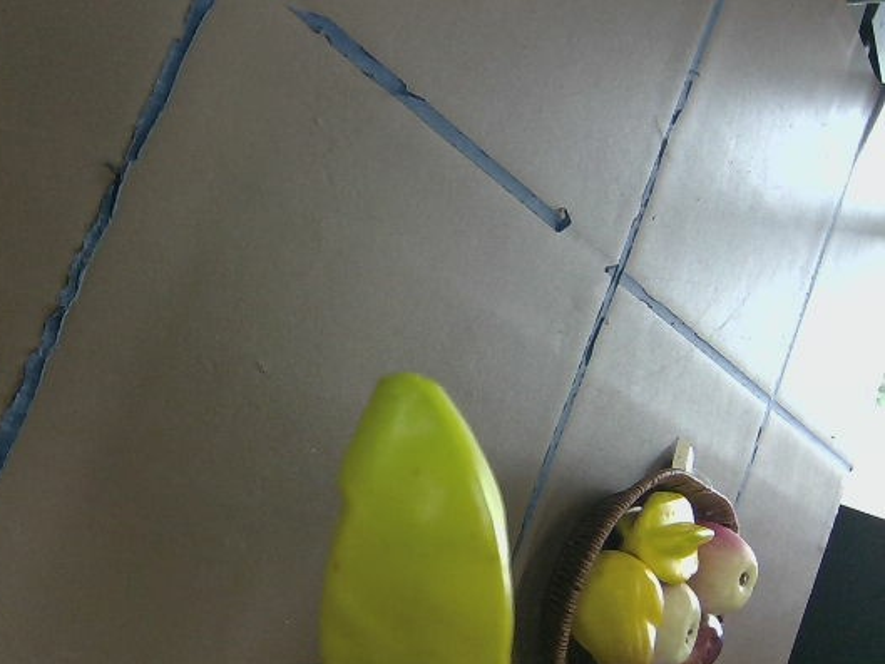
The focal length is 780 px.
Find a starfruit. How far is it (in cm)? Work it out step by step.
Position in the image: (419, 592)
Edge pixels: (337, 534), (506, 534)
Size in the image = 506 - 337 = 169 px
True size ~ 2.9 cm
Distance = focal length * true size / size in the image = 780 * 2.9 / 169 = 13.4 cm
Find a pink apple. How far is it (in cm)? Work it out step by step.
Position in the image: (726, 576)
Edge pixels: (715, 612), (734, 533)
Size in the image = sqrt((734 - 715)**2 + (612 - 533)**2) = 81 px
True size ~ 7.1 cm
Distance = focal length * true size / size in the image = 780 * 7.1 / 81 = 68.4 cm
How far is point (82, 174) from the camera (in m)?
0.315
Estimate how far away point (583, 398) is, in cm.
60.2
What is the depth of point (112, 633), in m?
0.364
